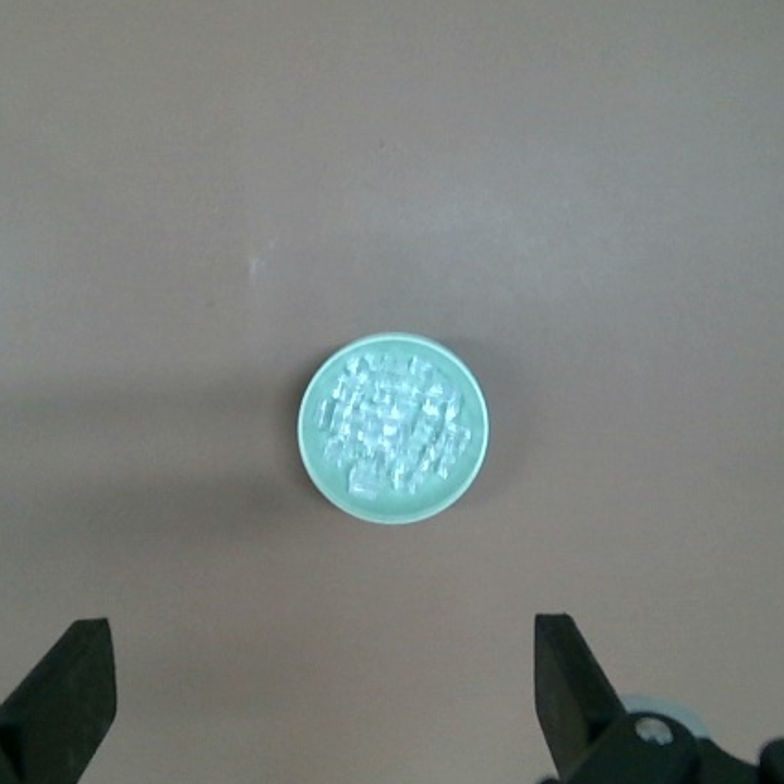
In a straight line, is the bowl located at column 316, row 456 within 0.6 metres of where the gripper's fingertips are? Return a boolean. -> True
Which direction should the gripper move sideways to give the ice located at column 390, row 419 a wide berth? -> Left.
